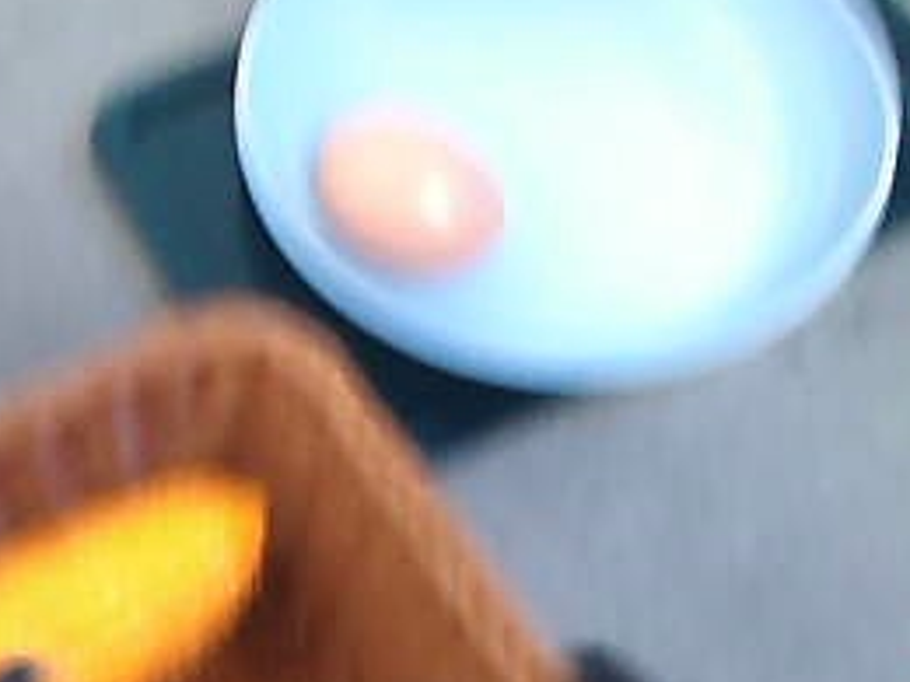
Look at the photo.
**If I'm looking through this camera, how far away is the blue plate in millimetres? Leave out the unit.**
553

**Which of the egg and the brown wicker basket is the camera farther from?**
egg

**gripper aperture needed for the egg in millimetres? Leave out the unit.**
49

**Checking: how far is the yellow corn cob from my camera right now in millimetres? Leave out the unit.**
386

